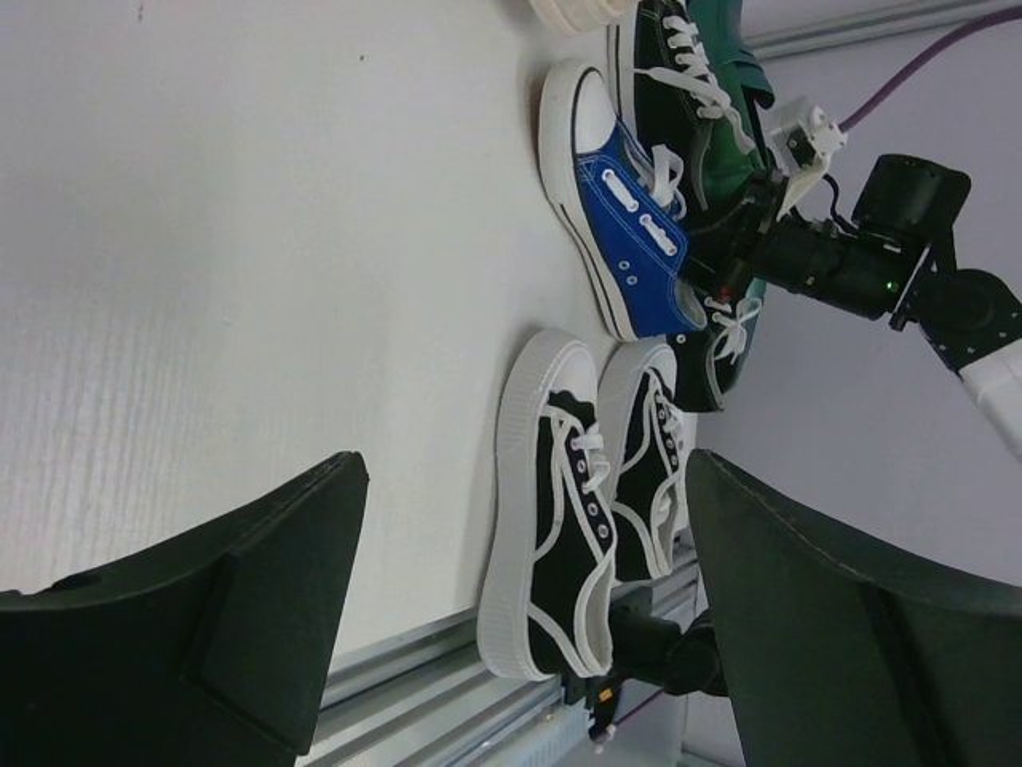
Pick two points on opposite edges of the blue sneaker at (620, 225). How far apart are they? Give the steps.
Actual size ≈ 23.2 cm
Edges: (596, 69), (638, 338)
Size in the image = √((638 − 596)² + (338 − 69)²) = 272 px
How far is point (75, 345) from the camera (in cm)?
21.8
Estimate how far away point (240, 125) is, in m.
0.263
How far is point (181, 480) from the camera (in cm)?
25.3
